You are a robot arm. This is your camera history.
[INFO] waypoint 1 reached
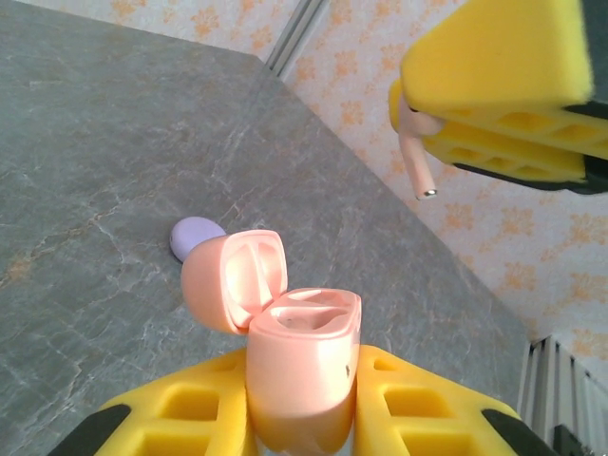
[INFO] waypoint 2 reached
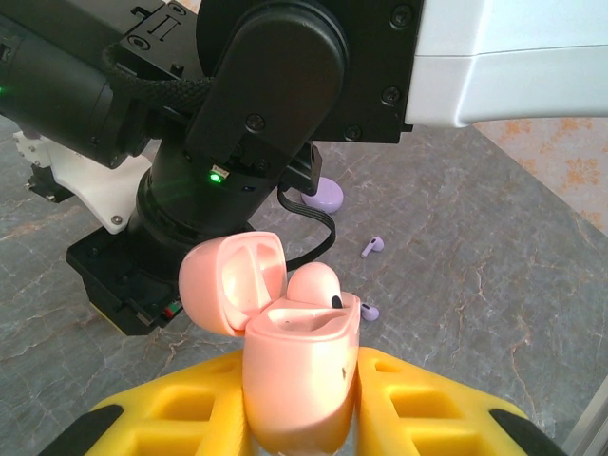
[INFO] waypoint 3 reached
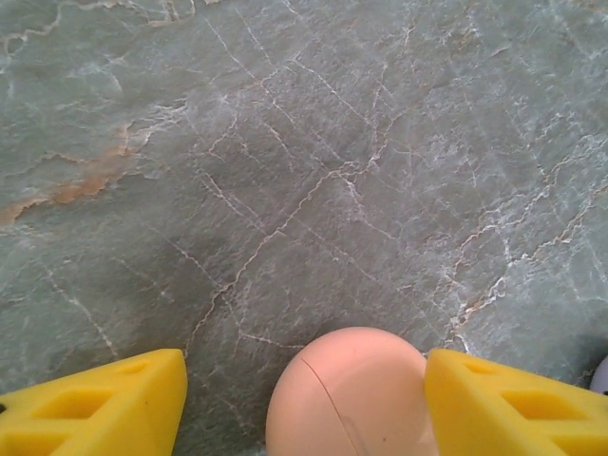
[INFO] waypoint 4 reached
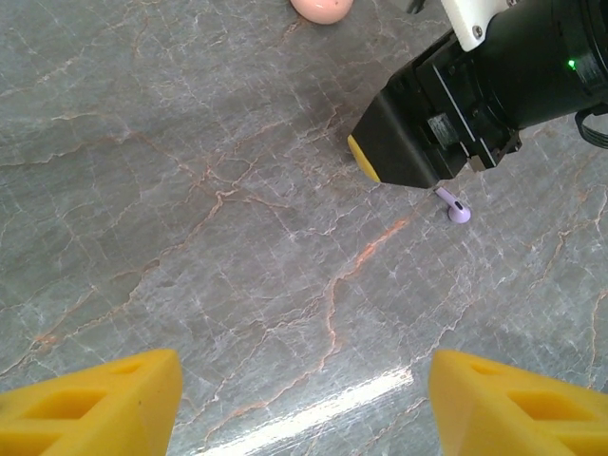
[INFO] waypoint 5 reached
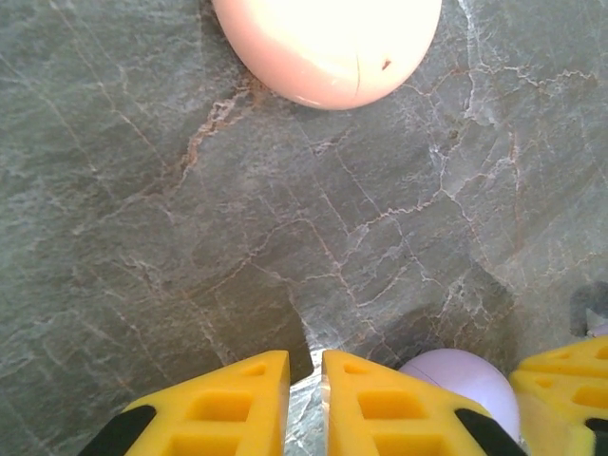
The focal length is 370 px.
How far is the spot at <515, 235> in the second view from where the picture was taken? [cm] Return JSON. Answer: {"value_cm": 52.1}
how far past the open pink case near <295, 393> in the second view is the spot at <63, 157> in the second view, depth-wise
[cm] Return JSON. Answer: {"value_cm": 14.8}
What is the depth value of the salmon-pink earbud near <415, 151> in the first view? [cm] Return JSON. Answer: {"value_cm": 10.8}
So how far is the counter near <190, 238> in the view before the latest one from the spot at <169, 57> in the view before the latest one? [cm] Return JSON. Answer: {"value_cm": 11.9}
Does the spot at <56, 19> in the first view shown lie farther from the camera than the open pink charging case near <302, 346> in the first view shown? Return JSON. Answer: {"value": true}
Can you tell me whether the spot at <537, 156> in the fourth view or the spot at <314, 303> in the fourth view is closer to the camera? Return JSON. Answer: {"value": "spot at <314, 303> in the fourth view"}
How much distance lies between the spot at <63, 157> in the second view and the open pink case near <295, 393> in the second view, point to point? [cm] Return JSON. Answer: {"value_cm": 21.2}
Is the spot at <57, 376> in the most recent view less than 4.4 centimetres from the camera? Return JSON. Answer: {"value": false}
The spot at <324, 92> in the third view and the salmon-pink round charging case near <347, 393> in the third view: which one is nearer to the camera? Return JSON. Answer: {"value": "salmon-pink round charging case near <347, 393> in the third view"}
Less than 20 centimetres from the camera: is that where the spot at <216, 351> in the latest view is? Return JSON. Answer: {"value": true}
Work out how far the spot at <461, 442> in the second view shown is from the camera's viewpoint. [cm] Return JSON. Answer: {"value_cm": 5.8}
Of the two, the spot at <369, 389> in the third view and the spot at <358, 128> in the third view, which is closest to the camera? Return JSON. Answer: {"value": "spot at <369, 389> in the third view"}
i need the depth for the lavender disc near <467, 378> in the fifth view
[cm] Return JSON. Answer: {"value_cm": 10.1}
